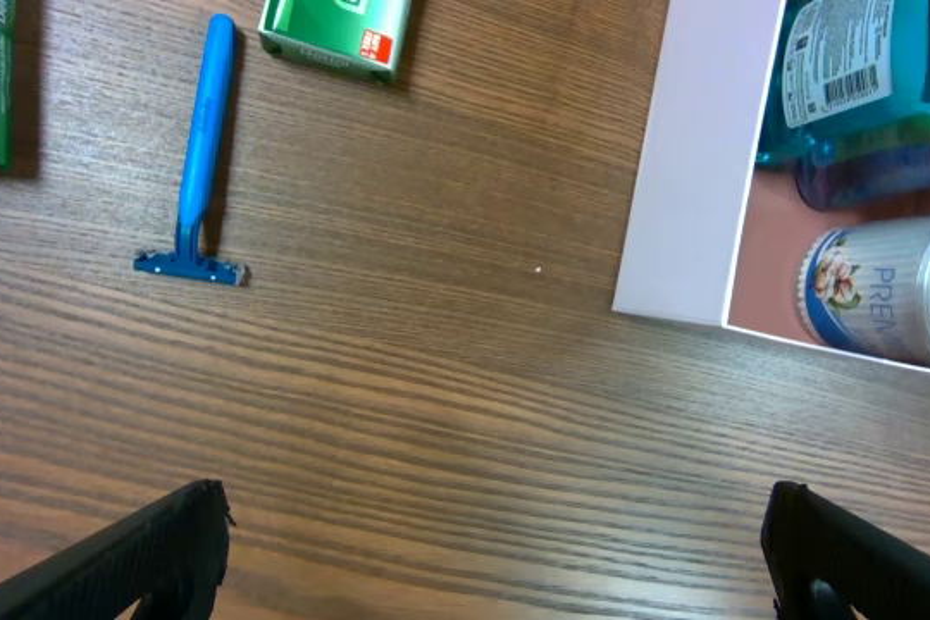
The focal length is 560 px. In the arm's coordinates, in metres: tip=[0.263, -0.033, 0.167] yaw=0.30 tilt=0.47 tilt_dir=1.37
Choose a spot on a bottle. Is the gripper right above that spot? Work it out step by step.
Bottle: pixel (886, 61)
Going straight down, the gripper lands at: (407, 361)
Error right in the picture ≈ 0.176 m
Error up in the picture ≈ 0.126 m
Picture right, in the arm's axes = (cos(yaw), sin(yaw)) = (cos(0.30), sin(0.30)) = (0.955, 0.296)
Picture up, in the arm's axes = (-sin(yaw), cos(yaw)) = (-0.296, 0.955)
Move = error right · picture right + error up · picture up = 0.176 · (0.955, 0.296) + 0.126 · (-0.296, 0.955) = (0.131, 0.172) m
New position = tip + move = (0.263, -0.033) + (0.131, 0.172) = (0.394, 0.139) m
Distance to move = √(0.131² + 0.172²) = 0.216 m
Lined up (within 0.02 m)? 0.216 ≥ 0.02, so no
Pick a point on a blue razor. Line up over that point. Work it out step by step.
Blue razor: pixel (181, 264)
Going straight down, the gripper lands at: (407, 361)
Error right in the picture ≈ -0.097 m
Error up in the picture ≈ 0.046 m
Picture right, in the arm's axes = (cos(yaw), sin(yaw)) = (cos(0.30), sin(0.30)) = (0.955, 0.296)
Picture up, in the arm's axes = (-sin(yaw), cos(yaw)) = (-0.296, 0.955)
Move = error right · picture right + error up · picture up = -0.097 · (0.955, 0.296) + 0.046 · (-0.296, 0.955) = (-0.106, 0.015) m
New position = tip + move = (0.263, -0.033) + (-0.106, 0.015) = (0.157, -0.018) m
Distance to move = √((-0.106)² + 0.015²) = 0.107 m
Already lined up (within 0.02 m)? 0.107 ≥ 0.02, so no
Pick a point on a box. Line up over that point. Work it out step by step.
Box: pixel (725, 229)
Going straight down, the gripper lands at: (407, 361)
Error right in the picture ≈ 0.110 m
Error up in the picture ≈ 0.059 m
Picture right, in the arm's axes = (cos(yaw), sin(yaw)) = (cos(0.30), sin(0.30)) = (0.955, 0.296)
Picture up, in the arm's axes = (-sin(yaw), cos(yaw)) = (-0.296, 0.955)
Move = error right · picture right + error up · picture up = 0.110 · (0.955, 0.296) + 0.059 · (-0.296, 0.955) = (0.088, 0.089) m
New position = tip + move = (0.263, -0.033) + (0.088, 0.089) = (0.351, 0.056) m
Distance to move = √(0.088² + 0.089²) = 0.125 m
Already lined up (within 0.02 m)? 0.125 ≥ 0.02, so no
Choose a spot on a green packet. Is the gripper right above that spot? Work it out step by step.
Green packet: pixel (343, 35)
Going straight down, the gripper lands at: (407, 361)
Error right in the picture ≈ -0.030 m
Error up in the picture ≈ 0.141 m
Picture right, in the arm's axes = (cos(yaw), sin(yaw)) = (cos(0.30), sin(0.30)) = (0.955, 0.296)
Picture up, in the arm's axes = (-sin(yaw), cos(yaw)) = (-0.296, 0.955)
Move = error right · picture right + error up · picture up = -0.030 · (0.955, 0.296) + 0.141 · (-0.296, 0.955) = (-0.070, 0.126) m
New position = tip + move = (0.263, -0.033) + (-0.070, 0.126) = (0.193, 0.093) m
Distance to move = √((-0.070)² + 0.126²) = 0.144 m
Lined up (within 0.02 m)? 0.144 ≥ 0.02, so no
